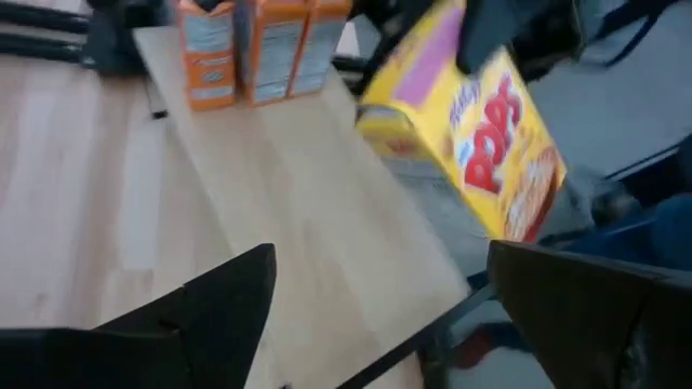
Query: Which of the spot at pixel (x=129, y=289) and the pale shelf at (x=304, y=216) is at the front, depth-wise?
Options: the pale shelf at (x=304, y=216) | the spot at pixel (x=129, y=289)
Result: the pale shelf at (x=304, y=216)
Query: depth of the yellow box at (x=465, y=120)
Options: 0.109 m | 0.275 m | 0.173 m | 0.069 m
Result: 0.173 m
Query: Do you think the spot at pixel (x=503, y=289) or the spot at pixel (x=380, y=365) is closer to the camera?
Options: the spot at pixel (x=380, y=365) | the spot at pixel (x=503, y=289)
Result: the spot at pixel (x=503, y=289)
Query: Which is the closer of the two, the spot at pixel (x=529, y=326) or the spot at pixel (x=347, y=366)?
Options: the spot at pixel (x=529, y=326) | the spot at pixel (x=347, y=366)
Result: the spot at pixel (x=529, y=326)
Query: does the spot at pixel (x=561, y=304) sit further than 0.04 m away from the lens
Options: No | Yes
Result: Yes
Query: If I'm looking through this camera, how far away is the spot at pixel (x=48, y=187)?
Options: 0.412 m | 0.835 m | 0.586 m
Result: 0.412 m
